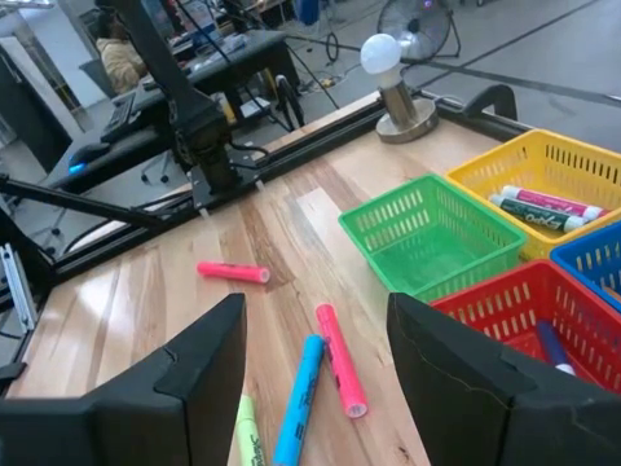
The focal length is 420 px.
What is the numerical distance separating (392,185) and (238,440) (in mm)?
377

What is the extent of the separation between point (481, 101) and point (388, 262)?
314 mm

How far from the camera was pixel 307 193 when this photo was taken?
0.646 metres

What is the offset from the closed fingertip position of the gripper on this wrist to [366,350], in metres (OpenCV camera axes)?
(0.047, 0.084, 0.263)

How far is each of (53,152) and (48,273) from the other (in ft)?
11.561

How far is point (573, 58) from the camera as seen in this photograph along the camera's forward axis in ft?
8.925

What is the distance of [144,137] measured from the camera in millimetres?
1091

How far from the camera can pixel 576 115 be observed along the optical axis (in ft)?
7.207

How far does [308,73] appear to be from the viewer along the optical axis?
3764 mm

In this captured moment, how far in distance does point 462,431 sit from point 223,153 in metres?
0.666

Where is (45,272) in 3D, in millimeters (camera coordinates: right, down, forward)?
(-464, 69, 696)

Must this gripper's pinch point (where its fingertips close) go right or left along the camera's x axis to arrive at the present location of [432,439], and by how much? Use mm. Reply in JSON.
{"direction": "right", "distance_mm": 22}

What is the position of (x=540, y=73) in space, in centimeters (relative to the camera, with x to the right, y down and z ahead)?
(142.9, -99.9, 272.7)

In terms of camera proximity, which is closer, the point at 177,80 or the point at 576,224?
the point at 576,224

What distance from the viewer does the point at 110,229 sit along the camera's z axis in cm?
78.0

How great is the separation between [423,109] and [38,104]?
404.0 cm

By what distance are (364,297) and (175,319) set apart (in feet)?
0.786

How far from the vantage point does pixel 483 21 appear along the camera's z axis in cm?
393.7

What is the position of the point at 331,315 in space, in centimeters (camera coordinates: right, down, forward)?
(2.0, 7.8, 40.2)

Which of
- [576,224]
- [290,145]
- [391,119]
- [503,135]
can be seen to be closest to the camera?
[576,224]

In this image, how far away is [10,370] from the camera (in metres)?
0.529

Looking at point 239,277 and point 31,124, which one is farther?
point 31,124

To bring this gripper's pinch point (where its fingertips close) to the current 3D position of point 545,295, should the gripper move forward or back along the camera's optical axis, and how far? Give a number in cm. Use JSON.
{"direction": "forward", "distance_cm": 20.9}

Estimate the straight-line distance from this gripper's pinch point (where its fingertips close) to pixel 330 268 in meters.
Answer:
0.373

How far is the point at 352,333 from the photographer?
0.394 m

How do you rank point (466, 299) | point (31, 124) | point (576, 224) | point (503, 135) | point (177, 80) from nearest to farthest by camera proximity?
point (466, 299) → point (576, 224) → point (503, 135) → point (177, 80) → point (31, 124)

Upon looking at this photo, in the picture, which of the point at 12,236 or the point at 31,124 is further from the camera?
the point at 31,124
